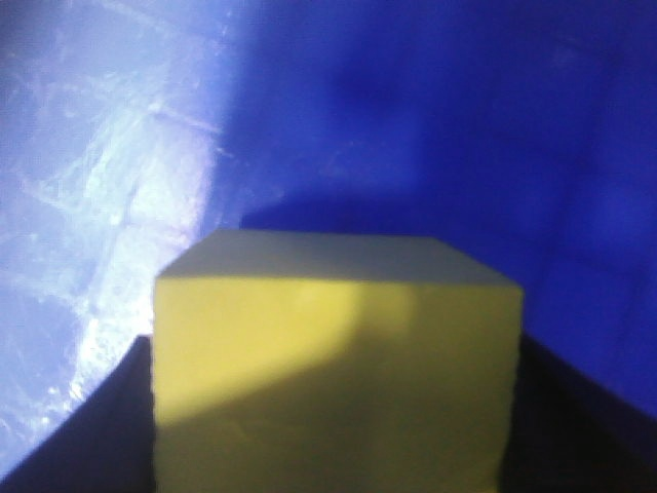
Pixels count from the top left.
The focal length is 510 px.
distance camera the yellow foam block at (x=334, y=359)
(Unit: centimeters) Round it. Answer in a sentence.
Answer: The range from the camera to the yellow foam block at (x=334, y=359) is 8 centimeters.
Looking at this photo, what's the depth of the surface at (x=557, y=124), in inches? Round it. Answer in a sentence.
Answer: The surface at (x=557, y=124) sits 5 inches from the camera.
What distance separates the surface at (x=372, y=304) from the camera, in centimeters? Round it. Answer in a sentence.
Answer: The camera is separated from the surface at (x=372, y=304) by 8 centimeters.
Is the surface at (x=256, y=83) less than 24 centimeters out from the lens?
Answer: yes
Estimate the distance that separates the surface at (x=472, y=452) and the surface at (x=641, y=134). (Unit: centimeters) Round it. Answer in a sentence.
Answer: A string stretched from the surface at (x=472, y=452) to the surface at (x=641, y=134) would measure 10 centimeters.
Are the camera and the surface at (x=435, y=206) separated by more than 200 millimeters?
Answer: no
